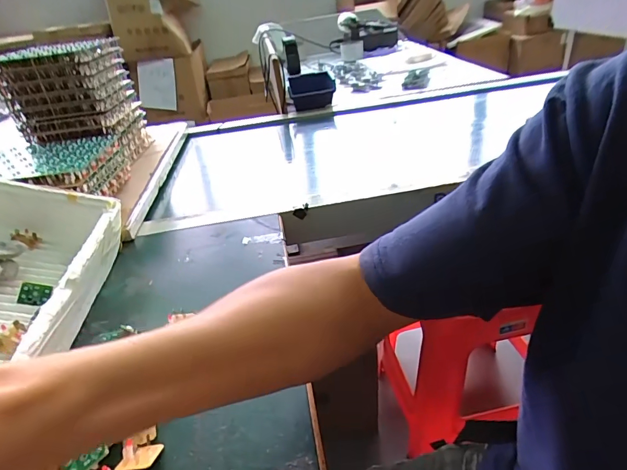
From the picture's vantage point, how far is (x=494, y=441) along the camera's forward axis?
0.450 metres

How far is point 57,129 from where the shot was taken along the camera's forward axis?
67.7 centimetres

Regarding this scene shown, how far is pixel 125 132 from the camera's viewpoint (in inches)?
28.34

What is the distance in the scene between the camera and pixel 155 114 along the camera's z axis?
7.091 ft

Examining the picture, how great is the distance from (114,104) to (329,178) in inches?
28.57

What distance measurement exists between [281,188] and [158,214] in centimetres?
66.5

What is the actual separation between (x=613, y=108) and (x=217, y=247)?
0.422m

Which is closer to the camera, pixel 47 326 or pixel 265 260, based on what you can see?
pixel 47 326

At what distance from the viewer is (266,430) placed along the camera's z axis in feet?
1.009

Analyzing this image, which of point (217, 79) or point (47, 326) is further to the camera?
point (217, 79)

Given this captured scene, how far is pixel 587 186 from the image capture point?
210 mm

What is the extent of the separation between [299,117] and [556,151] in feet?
2.628

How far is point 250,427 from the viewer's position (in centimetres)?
31.0

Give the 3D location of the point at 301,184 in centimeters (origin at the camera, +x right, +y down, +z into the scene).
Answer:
(-4.0, -16.4, 128.4)

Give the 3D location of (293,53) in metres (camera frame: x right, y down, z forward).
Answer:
(-0.065, -0.582, 1.277)

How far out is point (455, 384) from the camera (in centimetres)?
90.8

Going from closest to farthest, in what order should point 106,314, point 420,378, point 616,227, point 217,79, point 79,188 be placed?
1. point 616,227
2. point 106,314
3. point 79,188
4. point 420,378
5. point 217,79

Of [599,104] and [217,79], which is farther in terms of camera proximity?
[217,79]

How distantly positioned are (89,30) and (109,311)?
5.948 ft

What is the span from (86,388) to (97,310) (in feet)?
1.075

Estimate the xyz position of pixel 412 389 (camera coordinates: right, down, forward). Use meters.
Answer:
(0.231, 0.359, 0.927)

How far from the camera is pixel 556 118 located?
0.745 feet

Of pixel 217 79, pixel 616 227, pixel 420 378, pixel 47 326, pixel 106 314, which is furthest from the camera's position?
pixel 217 79
